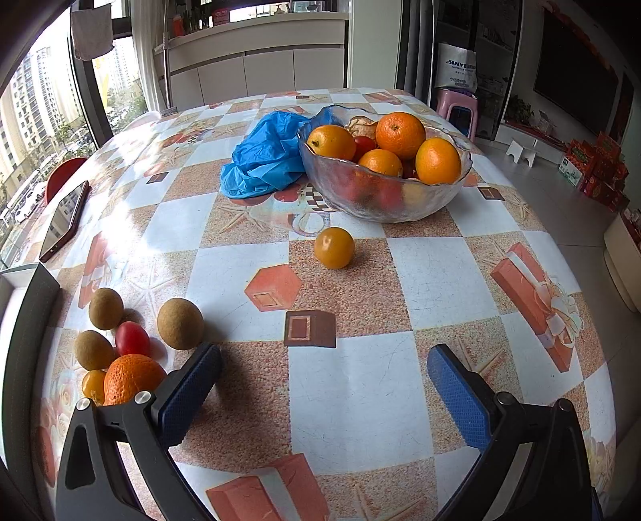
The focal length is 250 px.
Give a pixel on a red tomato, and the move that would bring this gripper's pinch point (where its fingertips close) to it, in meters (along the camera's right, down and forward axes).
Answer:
(132, 339), offset (-0.100, -0.001, -0.032)

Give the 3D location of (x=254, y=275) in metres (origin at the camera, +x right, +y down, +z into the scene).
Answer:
(-0.040, 0.001, 0.141)

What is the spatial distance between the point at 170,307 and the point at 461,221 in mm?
203

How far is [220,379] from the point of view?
104 millimetres

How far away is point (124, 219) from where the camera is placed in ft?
0.591

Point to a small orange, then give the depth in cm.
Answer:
(333, 247), 13.2 cm

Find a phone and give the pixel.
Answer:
(64, 221)

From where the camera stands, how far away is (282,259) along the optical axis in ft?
0.484

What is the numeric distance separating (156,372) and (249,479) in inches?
2.46

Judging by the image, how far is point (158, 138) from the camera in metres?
0.310

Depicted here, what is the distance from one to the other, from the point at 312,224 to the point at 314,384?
0.340 ft

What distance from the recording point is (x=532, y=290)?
127mm

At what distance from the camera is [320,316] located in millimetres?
126

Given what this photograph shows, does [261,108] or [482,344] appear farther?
[261,108]

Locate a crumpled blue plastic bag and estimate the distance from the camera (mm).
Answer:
(265,156), 176 mm

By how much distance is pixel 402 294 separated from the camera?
133 mm

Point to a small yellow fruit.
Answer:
(93,385)

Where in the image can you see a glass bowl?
(421, 200)

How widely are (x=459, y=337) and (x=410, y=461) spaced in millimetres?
69

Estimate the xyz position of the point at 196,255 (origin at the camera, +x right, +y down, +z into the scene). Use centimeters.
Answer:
(-8.5, -1.2, 15.0)

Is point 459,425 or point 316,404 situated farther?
point 316,404

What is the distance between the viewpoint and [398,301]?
130 mm

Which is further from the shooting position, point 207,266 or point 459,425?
point 207,266
